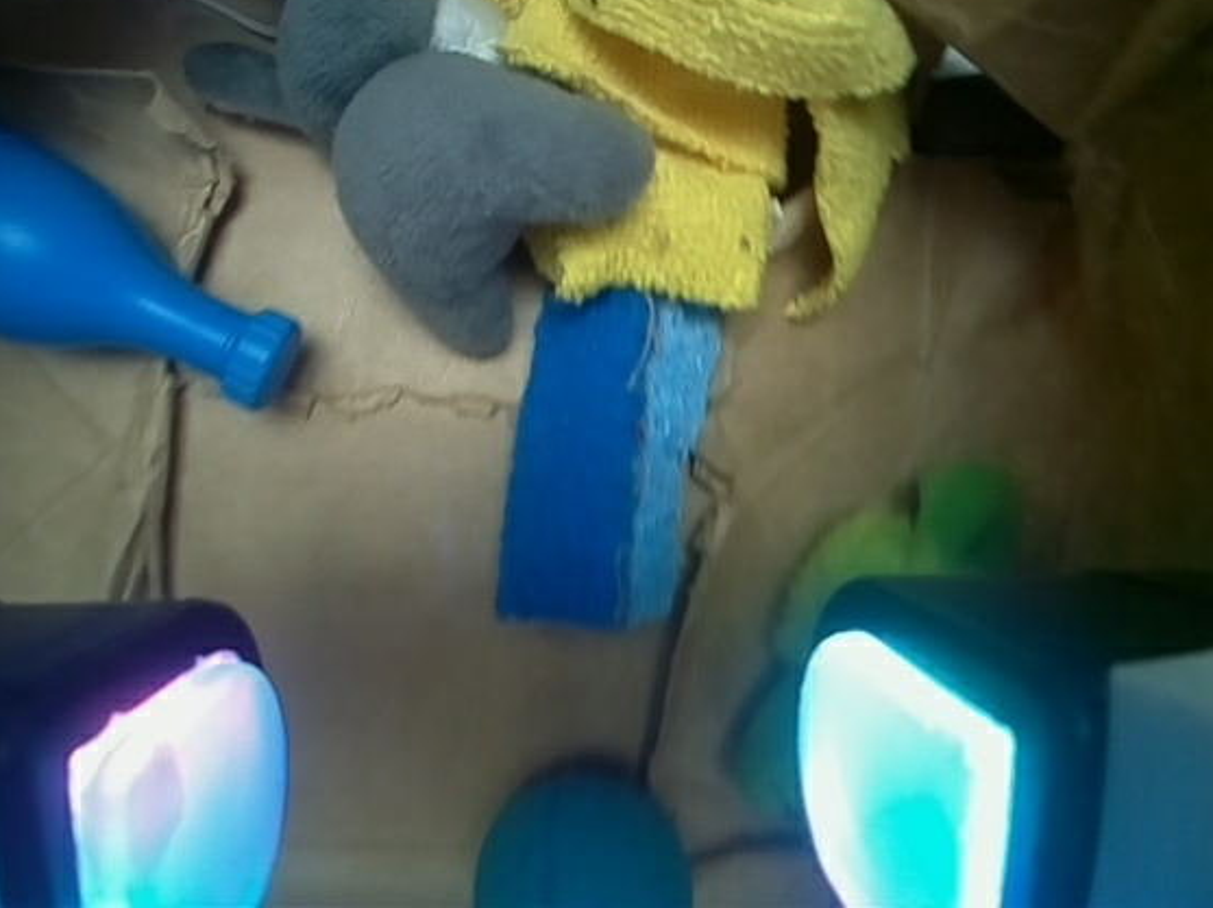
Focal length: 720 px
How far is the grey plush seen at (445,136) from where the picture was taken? 9.8 centimetres or so.
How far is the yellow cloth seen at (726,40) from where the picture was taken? 9.5 centimetres or so.
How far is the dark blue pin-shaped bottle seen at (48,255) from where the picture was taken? 11.1 centimetres or so.
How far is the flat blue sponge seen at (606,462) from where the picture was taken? 12.0 centimetres or so.
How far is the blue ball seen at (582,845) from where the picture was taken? 11.9 centimetres or so.
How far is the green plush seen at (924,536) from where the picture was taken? 13.1 centimetres or so.
